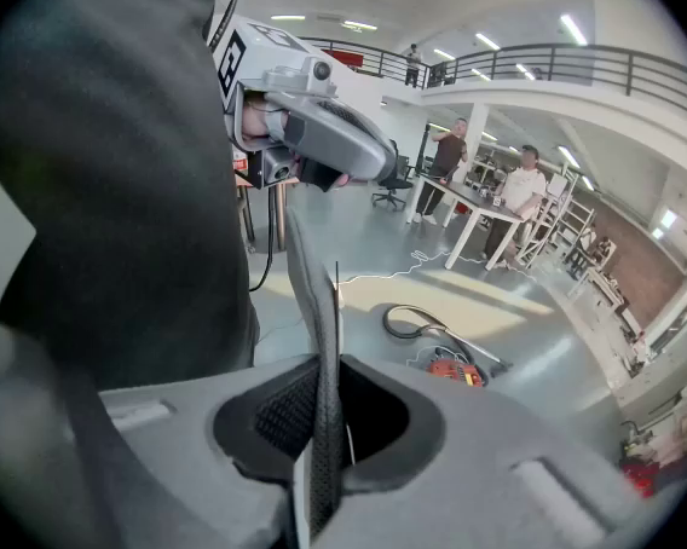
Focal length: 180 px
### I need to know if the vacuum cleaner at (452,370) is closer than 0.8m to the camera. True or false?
true

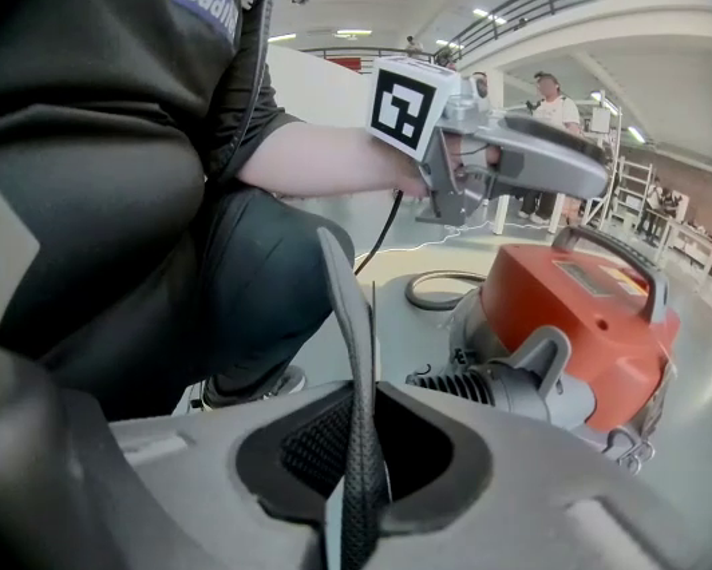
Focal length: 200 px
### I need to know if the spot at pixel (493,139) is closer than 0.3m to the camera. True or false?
true

